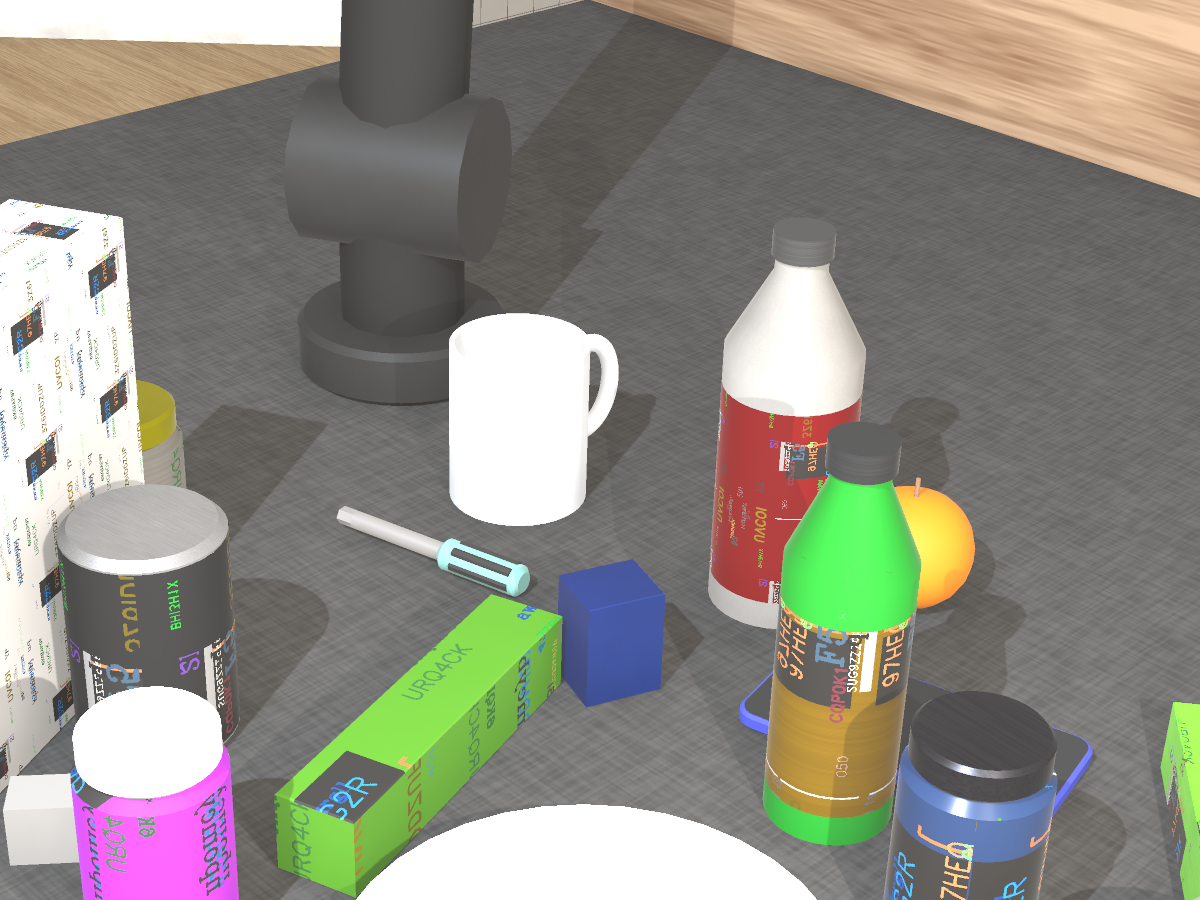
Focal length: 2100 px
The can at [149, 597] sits 89.5 centimetres from the camera.
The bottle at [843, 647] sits 86.2 centimetres from the camera.
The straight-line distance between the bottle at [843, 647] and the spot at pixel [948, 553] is 20.2 centimetres.
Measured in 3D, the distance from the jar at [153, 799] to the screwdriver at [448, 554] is 32.6 centimetres.
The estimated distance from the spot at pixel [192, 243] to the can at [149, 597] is 62.0 centimetres.
